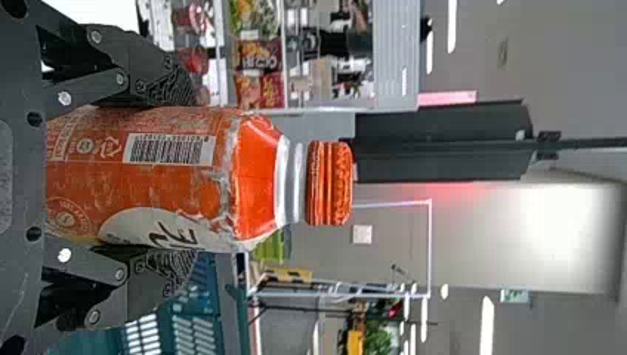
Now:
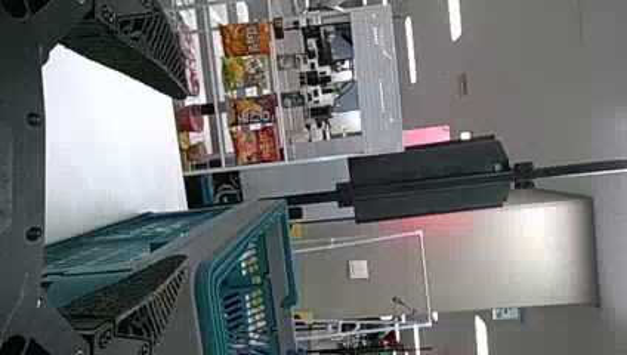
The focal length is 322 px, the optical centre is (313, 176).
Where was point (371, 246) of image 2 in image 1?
[378, 213]
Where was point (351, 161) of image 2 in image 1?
[358, 118]
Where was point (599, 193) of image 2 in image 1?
out of view
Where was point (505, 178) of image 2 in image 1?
[527, 146]
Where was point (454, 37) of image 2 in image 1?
[499, 1]
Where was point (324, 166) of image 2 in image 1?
[337, 125]
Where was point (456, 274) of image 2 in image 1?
[464, 249]
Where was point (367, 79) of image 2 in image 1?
[385, 26]
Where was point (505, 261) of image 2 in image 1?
[519, 241]
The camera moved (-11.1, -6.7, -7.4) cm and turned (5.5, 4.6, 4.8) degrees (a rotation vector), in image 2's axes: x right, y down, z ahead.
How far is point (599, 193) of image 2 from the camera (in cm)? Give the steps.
In image 1: out of view, so can't triangulate
Depth by eye: about 201.3 cm
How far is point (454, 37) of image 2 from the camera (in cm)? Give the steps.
In image 1: (499, 1)
Lens distortion: small
Without the rotation = (499, 1) rotated by (-5.5, -4.6, -4.8) degrees = (446, 33)
Parallax in x = 446 - 454 = -8 px, too small to triangulate
Depth by eye: about 402.0 cm
